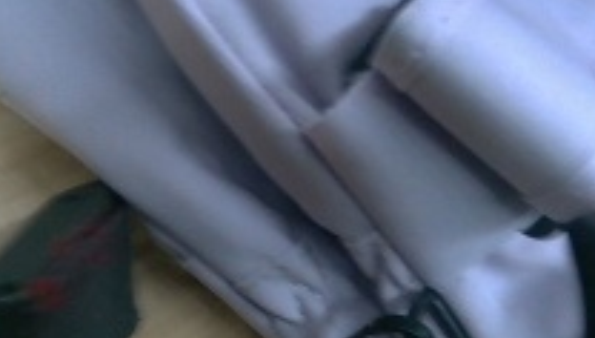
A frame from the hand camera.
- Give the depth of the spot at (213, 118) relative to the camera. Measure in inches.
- Measured from the camera, the spot at (213, 118) is 3.5 in away.
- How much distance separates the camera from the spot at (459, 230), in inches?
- The spot at (459, 230) sits 3.7 in from the camera.
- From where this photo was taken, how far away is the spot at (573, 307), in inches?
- In this image, the depth of the spot at (573, 307) is roughly 3.4 in.
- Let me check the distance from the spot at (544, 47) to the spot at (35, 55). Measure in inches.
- Between the spot at (544, 47) and the spot at (35, 55), the distance is 2.9 in.
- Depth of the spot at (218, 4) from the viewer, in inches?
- In camera coordinates, the spot at (218, 4) has a depth of 3.2 in.
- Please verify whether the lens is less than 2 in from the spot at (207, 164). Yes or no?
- no
